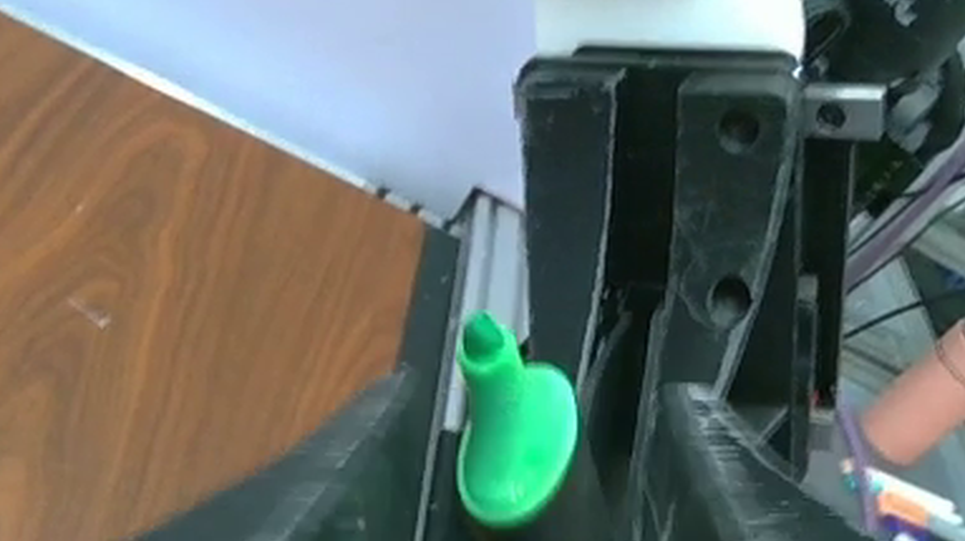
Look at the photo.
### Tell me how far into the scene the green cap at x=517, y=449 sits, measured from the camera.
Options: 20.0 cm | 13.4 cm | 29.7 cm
13.4 cm

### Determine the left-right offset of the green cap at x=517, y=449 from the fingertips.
left by 0.2 cm

